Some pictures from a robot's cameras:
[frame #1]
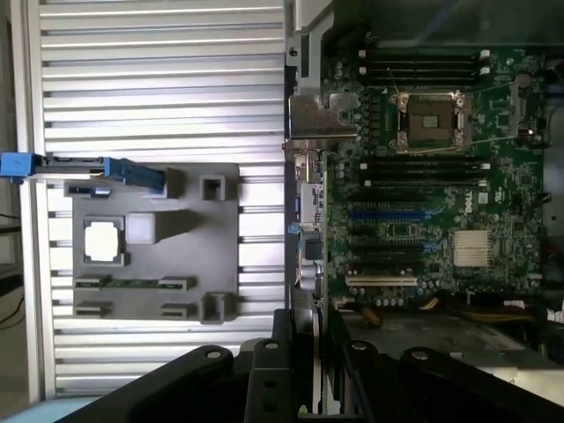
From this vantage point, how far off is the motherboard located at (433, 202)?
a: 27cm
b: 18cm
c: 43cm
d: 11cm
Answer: c
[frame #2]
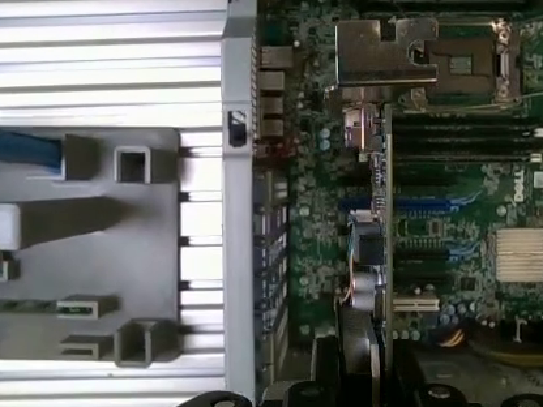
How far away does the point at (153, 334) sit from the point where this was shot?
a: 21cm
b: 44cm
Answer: b
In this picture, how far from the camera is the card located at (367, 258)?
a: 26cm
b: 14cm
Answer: b
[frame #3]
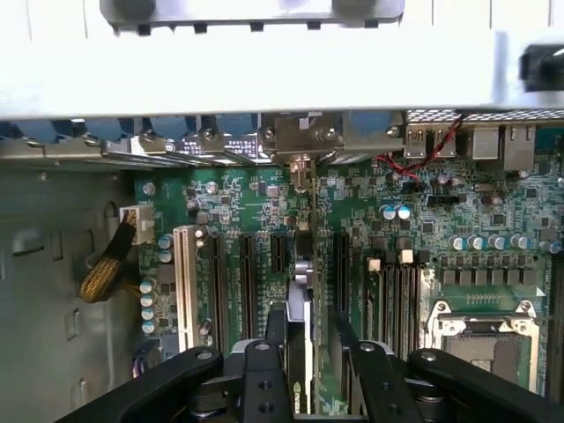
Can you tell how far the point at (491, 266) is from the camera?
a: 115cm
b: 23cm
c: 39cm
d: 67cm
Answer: b
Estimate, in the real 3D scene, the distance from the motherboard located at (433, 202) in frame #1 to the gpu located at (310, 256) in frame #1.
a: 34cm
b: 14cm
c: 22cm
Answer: a
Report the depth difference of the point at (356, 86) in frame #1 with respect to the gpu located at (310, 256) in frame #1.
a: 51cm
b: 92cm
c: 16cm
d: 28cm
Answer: d
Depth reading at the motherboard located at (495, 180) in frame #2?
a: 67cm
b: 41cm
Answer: b
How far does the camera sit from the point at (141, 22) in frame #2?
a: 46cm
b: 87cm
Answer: a
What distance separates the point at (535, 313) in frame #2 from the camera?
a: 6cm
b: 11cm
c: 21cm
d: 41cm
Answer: d
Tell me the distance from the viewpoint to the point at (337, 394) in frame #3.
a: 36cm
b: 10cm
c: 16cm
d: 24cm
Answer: d
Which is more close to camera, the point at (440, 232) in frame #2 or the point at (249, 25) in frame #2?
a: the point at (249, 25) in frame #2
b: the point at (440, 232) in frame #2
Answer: a
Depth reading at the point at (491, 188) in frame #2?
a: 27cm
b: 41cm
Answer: b
